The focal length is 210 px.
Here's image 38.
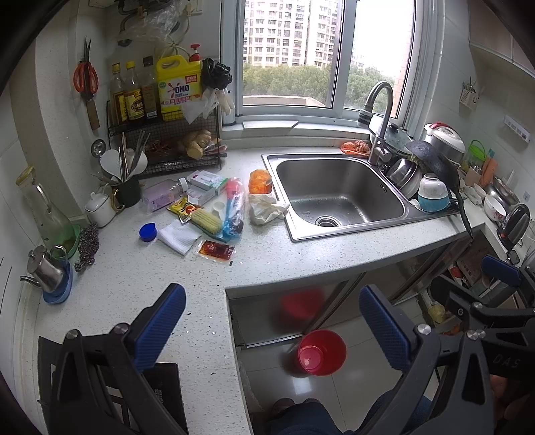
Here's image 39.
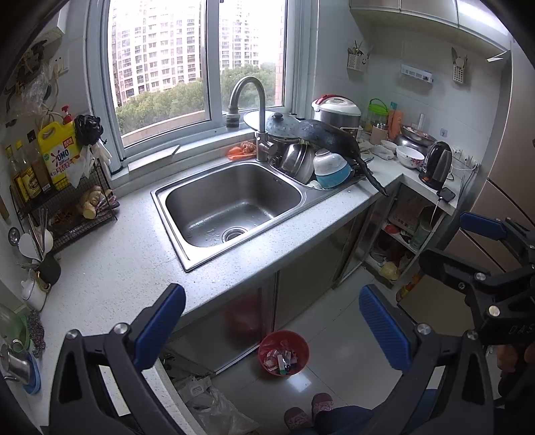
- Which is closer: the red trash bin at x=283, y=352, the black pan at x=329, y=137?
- The black pan.
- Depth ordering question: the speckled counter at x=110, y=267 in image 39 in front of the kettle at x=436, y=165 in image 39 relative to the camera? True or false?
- True.
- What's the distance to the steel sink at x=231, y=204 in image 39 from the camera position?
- 84.1cm.
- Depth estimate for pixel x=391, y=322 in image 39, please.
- 7.1cm.
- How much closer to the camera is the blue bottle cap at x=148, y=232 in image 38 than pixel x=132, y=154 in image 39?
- 23.2cm.
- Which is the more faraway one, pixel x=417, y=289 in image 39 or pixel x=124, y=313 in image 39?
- Pixel x=417, y=289 in image 39.
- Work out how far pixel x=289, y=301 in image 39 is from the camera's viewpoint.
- 75.4cm.
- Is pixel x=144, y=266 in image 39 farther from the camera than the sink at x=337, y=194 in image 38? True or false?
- False.
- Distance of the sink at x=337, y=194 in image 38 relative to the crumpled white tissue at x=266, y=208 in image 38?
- 49.1cm.
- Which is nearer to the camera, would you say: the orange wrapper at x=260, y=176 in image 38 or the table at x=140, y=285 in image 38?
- The table.
